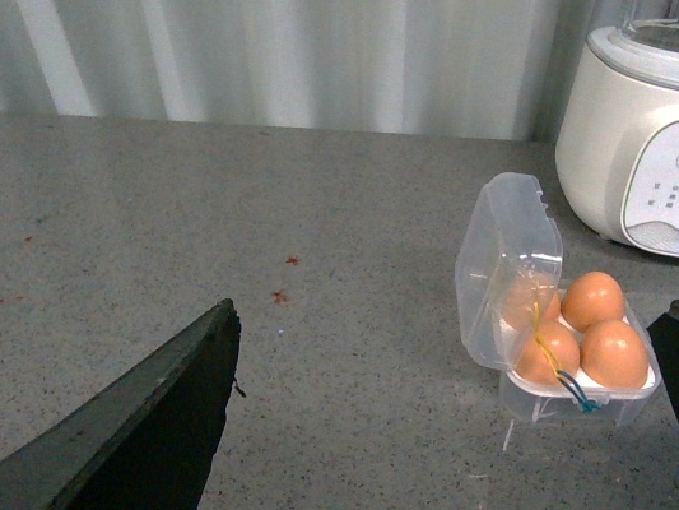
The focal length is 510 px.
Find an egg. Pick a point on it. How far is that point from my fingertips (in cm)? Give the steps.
Where the fingertips would meet: at (444, 318), depth ≈ 10.2 cm
Egg: at (612, 347), depth ≈ 30.9 cm
Forward = object depth − fingertip depth = 30.9 − 10.2 = 20.7 cm
Right of the fingertips ≈ 12.1 cm
Down from the fingertips ≈ 6.2 cm
Straight-line distance = √(forward² + right² + down²) = √(20.7² + 12.1² + 6.2²) = 24.8 cm
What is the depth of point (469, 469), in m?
0.298
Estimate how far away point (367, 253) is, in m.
0.467
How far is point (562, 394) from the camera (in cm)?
30.0
